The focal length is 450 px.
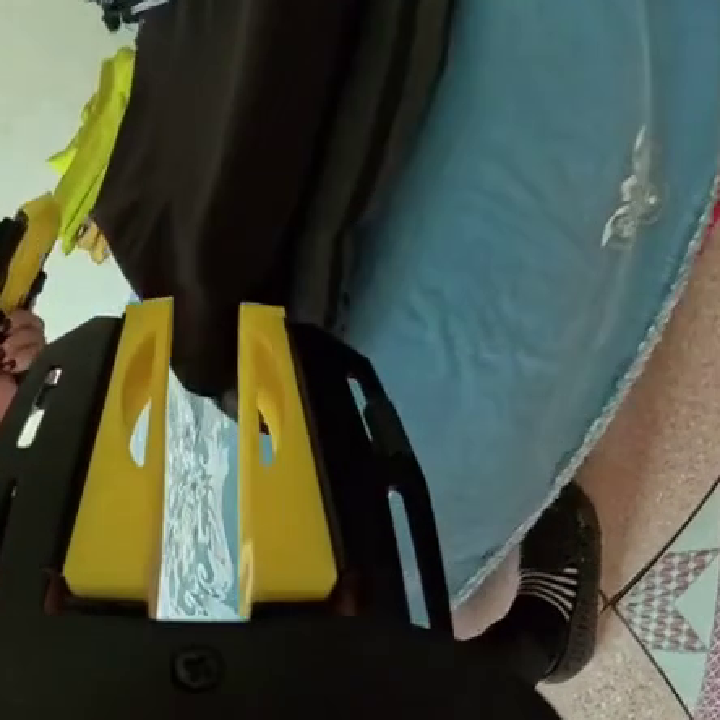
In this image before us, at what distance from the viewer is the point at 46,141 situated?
3.370 feet

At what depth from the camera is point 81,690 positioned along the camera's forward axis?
0.124 ft

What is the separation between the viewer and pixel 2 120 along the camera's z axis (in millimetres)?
916

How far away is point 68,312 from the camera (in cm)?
137.6

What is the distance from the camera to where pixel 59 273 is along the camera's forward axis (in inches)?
50.20

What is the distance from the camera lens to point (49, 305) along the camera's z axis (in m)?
1.314

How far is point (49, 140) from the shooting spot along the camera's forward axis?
103.0 centimetres

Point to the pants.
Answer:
(292, 62)

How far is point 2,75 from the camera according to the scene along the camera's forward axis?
0.842 metres
